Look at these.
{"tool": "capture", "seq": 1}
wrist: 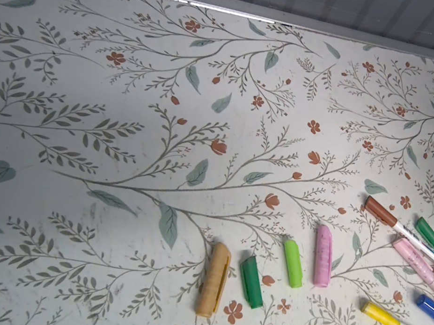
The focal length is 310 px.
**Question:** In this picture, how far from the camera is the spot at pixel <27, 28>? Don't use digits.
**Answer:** Thirty-six centimetres.

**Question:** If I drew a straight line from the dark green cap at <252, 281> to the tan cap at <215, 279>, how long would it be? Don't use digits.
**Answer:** Three centimetres.

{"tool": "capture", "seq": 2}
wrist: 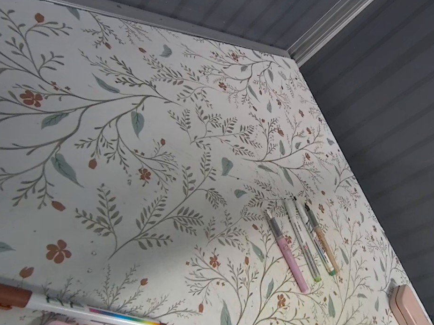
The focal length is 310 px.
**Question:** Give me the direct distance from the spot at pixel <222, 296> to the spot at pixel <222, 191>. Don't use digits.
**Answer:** Thirteen centimetres.

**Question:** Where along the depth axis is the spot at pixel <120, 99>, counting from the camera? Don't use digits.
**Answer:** Forty centimetres.

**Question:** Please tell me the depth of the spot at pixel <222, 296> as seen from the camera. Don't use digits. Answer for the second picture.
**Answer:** Thirty-four centimetres.

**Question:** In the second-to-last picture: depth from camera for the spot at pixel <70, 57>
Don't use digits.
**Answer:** Thirty-six centimetres.

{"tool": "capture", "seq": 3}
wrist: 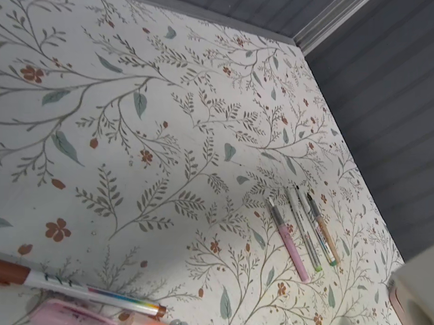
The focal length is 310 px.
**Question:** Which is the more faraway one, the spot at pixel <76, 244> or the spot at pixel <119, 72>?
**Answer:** The spot at pixel <119, 72>.

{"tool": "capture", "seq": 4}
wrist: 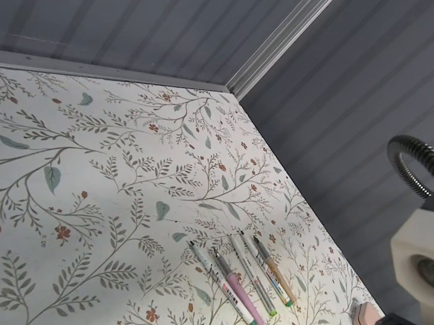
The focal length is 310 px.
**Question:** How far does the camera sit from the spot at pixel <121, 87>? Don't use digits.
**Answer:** Fifty-five centimetres.

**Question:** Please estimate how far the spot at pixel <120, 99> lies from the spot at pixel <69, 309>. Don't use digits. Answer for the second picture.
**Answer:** Twenty-one centimetres.

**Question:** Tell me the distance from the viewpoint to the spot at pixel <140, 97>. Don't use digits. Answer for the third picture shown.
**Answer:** Thirty-nine centimetres.

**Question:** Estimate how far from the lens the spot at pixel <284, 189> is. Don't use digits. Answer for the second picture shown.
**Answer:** Fifty centimetres.

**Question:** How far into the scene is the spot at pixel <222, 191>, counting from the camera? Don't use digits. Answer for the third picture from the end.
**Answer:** Forty-two centimetres.

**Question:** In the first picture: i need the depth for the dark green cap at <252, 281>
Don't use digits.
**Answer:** Twenty-seven centimetres.

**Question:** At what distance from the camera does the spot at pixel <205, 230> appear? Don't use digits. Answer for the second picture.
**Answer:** Thirty-seven centimetres.

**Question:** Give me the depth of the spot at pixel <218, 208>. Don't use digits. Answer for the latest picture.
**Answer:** Fifty-two centimetres.

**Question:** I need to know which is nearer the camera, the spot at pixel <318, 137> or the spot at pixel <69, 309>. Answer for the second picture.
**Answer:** The spot at pixel <69, 309>.

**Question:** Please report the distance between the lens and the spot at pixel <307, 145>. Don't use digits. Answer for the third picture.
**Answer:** Fifty-eight centimetres.

